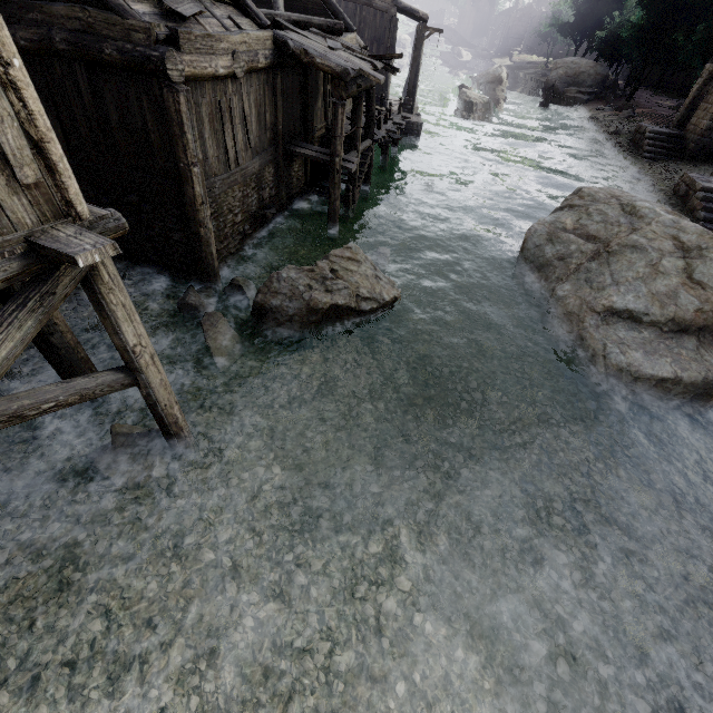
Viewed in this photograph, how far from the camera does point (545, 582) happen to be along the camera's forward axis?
616 cm

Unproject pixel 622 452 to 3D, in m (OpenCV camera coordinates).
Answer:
(6.18, 2.24, 8.29)

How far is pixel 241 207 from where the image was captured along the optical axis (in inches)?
433

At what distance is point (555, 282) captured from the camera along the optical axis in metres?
11.7

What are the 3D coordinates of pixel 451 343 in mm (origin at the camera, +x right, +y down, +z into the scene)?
(2820, -379, 10555)

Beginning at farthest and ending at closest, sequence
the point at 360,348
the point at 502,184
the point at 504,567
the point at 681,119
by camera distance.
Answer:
1. the point at 681,119
2. the point at 502,184
3. the point at 360,348
4. the point at 504,567

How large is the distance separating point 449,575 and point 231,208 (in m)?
10.6

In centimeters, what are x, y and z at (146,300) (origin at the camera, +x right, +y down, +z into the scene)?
(-565, -151, 959)

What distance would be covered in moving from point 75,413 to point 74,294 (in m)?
3.72

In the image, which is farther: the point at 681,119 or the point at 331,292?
the point at 681,119

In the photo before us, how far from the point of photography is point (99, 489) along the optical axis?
6.24m

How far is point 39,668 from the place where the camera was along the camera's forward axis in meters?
4.65

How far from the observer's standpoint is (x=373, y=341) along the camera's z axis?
1016cm

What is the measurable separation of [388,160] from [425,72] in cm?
4973

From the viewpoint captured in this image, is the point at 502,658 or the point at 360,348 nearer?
the point at 502,658

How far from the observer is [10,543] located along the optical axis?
5.53 meters

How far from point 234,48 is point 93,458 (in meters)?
10.1

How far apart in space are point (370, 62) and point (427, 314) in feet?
28.7

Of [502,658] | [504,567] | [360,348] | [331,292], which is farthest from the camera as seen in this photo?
[360,348]

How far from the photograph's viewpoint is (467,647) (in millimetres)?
5402

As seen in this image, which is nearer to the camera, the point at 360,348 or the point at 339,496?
the point at 339,496

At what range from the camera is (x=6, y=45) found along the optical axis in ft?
9.80

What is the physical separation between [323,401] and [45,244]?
230 inches
